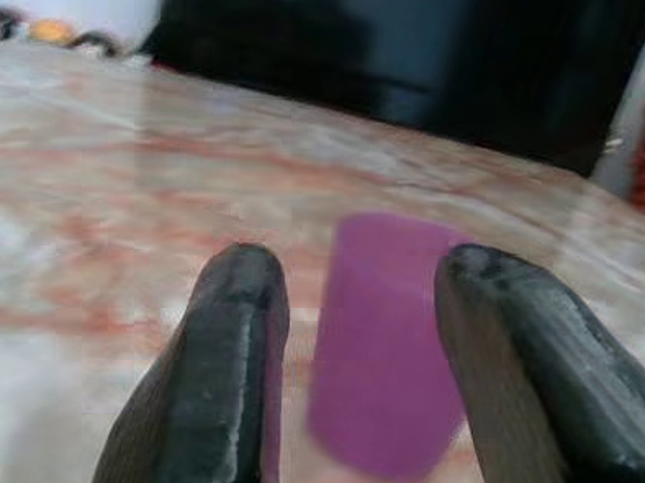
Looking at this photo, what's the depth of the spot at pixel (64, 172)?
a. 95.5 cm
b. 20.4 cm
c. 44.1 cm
c. 44.1 cm

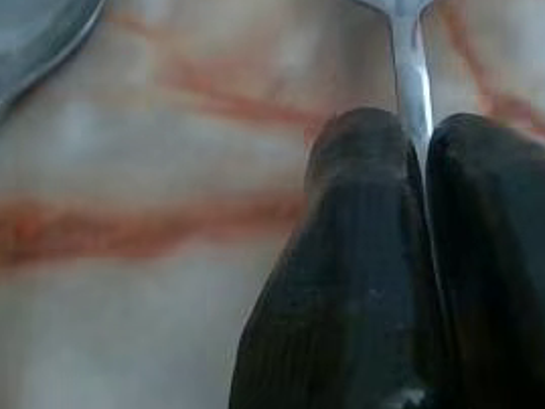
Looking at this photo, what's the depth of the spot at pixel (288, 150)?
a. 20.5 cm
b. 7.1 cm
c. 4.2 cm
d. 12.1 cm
d. 12.1 cm

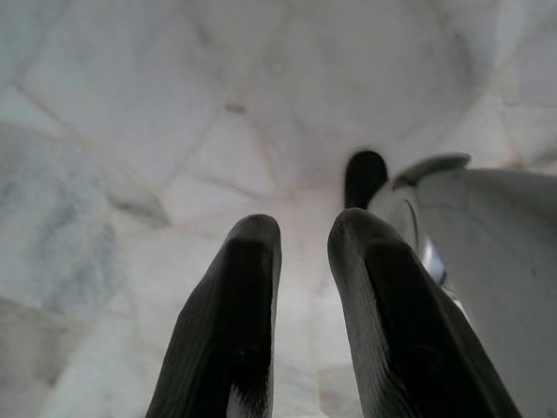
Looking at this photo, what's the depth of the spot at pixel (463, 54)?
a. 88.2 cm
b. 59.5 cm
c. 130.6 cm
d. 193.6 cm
b. 59.5 cm

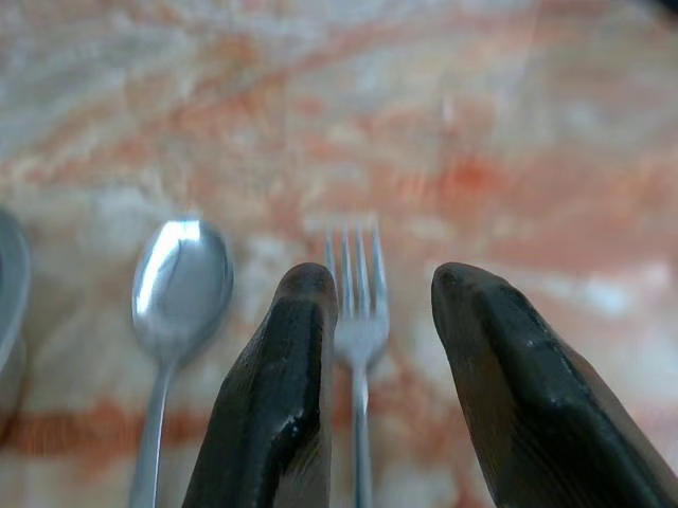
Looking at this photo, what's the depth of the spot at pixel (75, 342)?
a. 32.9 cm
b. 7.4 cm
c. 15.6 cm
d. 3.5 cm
c. 15.6 cm

